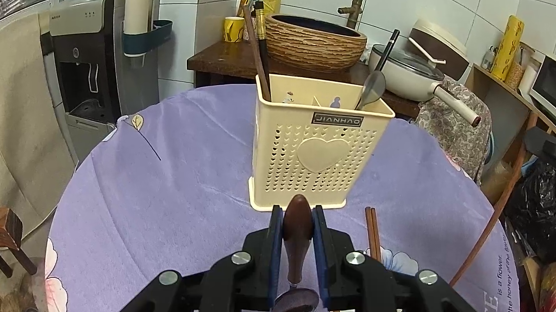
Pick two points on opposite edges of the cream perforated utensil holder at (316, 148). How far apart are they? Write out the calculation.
Actual span ≈ 13.2 cm
Opposite edges: (253, 141), (373, 149)
Span in the image = sqrt((373 - 253)^2 + (149 - 141)^2) = 120 px
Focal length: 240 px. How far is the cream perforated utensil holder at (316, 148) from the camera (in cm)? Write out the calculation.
Depth = focal length * actual span / span in the image = 240 * 13.2 / 120 = 26.4 cm
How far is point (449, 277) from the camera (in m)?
0.242
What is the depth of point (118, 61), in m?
0.526
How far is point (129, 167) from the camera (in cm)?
29.3
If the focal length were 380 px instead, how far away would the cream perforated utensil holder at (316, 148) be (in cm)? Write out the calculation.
Depth = focal length * actual span / span in the image = 380 * 13.2 / 120 = 41.8 cm
